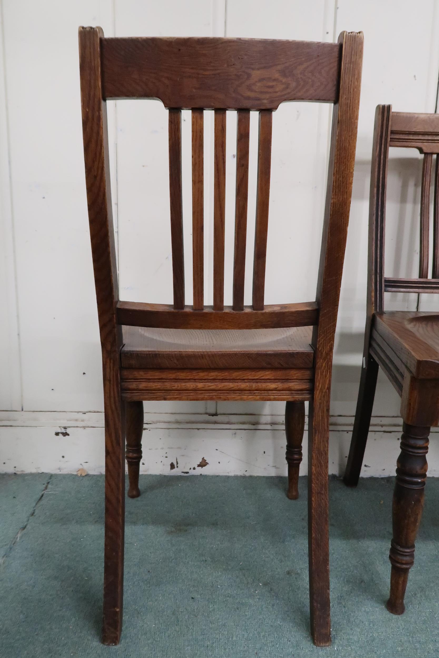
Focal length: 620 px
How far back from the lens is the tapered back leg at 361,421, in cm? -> ~149 cm.
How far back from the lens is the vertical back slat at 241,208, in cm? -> ~96 cm.
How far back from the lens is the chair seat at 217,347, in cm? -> ~105 cm.
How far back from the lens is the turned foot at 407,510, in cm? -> ~109 cm.
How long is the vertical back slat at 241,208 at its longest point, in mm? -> ~308 mm.
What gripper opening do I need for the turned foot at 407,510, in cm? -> ~5 cm.
